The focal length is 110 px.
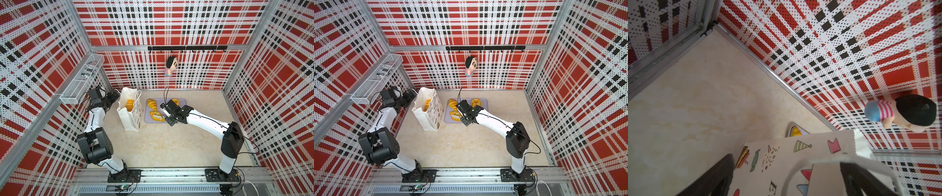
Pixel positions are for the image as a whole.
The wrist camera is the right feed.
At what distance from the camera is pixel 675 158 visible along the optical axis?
0.667ft

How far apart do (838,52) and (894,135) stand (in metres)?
0.644

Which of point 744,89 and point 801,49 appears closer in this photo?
point 744,89

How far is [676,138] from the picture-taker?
21.1 cm

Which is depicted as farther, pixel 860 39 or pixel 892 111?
pixel 892 111

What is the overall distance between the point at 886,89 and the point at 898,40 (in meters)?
0.196

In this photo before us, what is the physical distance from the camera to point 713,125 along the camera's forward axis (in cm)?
25.8

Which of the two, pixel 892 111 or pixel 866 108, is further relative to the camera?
pixel 866 108

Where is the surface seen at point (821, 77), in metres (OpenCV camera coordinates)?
(0.146, -0.075, 0.458)

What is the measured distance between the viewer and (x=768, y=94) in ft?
1.315

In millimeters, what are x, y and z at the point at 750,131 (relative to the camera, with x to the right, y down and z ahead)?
(-103, 91, 315)

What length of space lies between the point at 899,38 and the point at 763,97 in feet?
1.344

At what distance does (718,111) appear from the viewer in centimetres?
27.4

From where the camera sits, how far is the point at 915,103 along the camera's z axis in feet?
1.117

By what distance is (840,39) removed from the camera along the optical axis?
323 mm

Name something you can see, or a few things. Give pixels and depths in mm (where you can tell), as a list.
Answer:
- paper bag (798, 161)
- back wall (848, 51): 345 mm

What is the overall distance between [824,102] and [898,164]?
2.250 feet

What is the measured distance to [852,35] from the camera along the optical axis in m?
0.305
